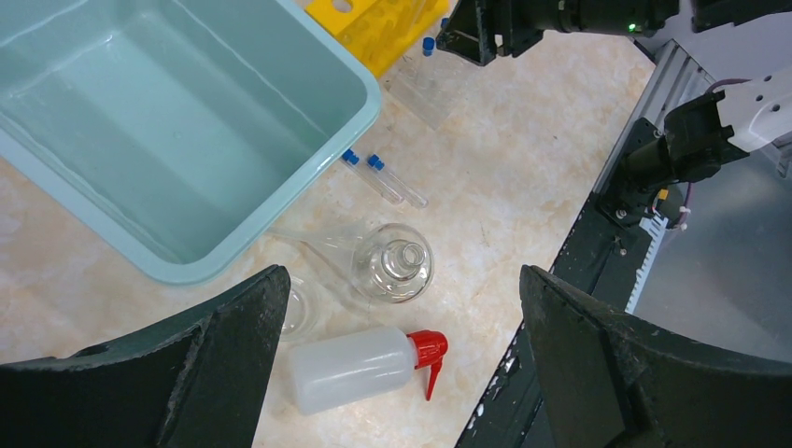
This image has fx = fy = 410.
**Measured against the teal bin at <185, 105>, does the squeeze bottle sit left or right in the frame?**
right

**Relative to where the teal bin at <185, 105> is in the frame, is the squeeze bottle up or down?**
down

